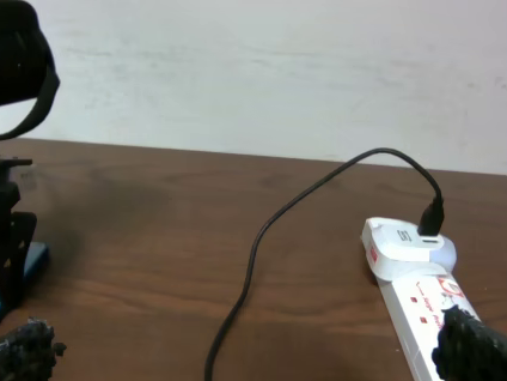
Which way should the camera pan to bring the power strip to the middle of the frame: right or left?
right

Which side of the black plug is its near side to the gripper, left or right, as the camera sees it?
left

